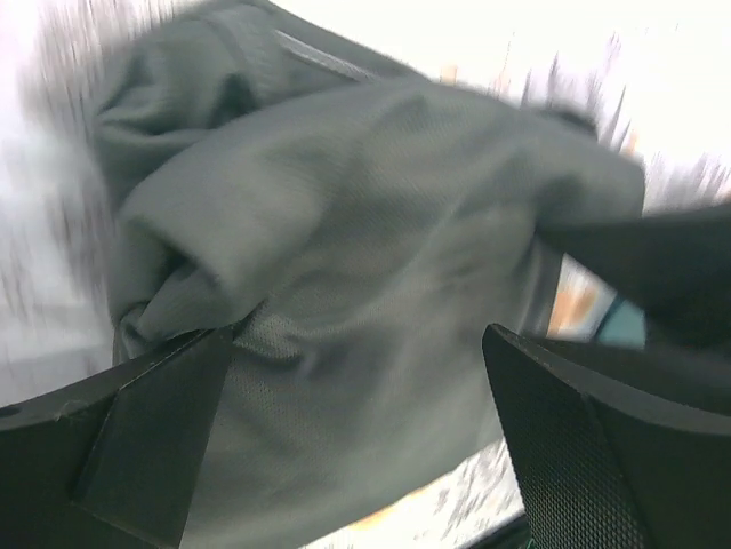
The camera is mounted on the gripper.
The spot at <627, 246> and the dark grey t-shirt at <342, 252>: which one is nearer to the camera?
Going with the dark grey t-shirt at <342, 252>.
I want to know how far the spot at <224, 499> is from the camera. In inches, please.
I'd say 6.7 in.
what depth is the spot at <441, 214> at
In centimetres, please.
Close to 16.7 cm.
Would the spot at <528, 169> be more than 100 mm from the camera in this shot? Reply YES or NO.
YES
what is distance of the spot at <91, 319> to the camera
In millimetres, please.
129 mm.
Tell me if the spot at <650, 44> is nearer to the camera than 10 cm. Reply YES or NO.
NO
